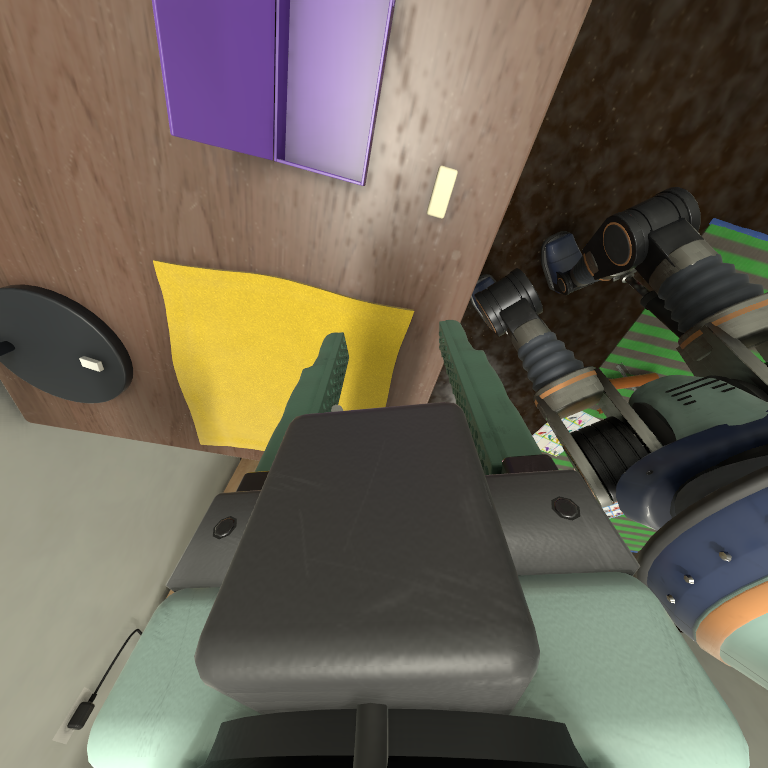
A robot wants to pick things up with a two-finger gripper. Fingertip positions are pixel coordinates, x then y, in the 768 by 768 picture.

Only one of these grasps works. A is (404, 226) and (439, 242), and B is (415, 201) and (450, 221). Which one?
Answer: B

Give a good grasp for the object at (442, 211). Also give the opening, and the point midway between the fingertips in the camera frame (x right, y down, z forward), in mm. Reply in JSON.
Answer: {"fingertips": [[418, 187], [461, 198]], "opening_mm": 39, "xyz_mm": [49, -165, 252]}

